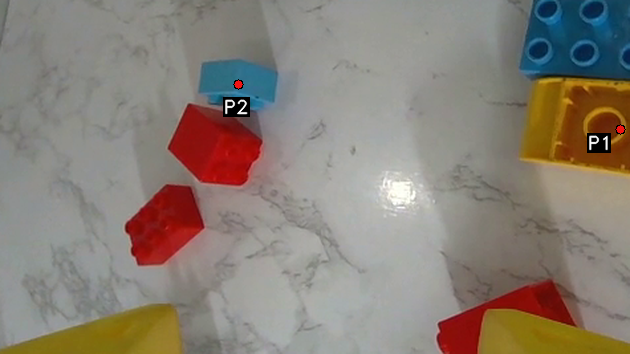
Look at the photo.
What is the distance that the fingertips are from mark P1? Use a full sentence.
The separation between the fingertips and mark P1 measures 13.7 cm.
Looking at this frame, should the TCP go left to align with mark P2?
yes
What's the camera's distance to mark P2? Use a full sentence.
Mark P2 lies at roughly 28.4 cm from the camera.
